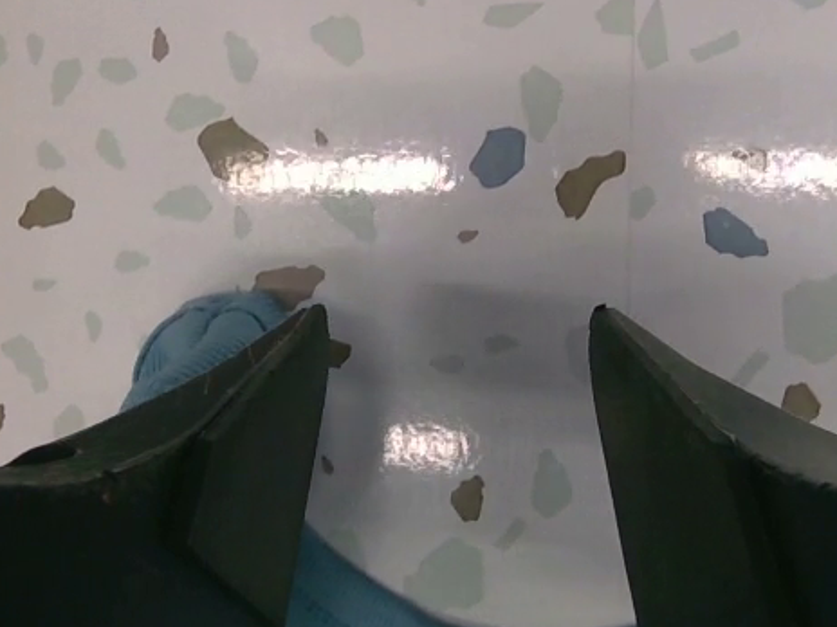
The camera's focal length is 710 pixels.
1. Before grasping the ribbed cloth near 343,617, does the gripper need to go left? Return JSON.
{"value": true}
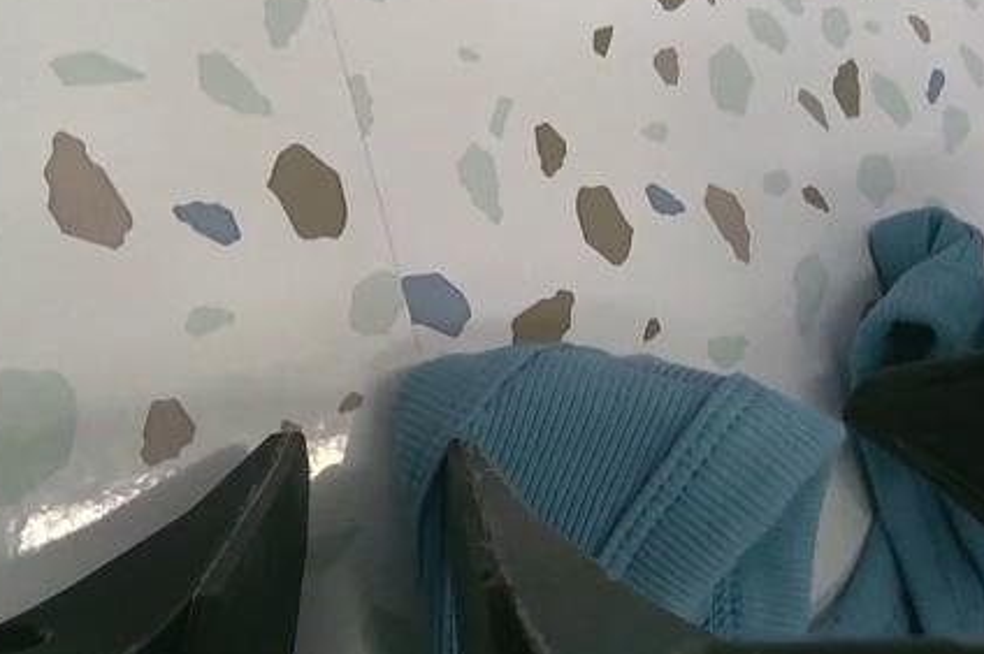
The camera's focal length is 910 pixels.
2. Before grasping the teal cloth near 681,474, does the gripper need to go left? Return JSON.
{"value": false}
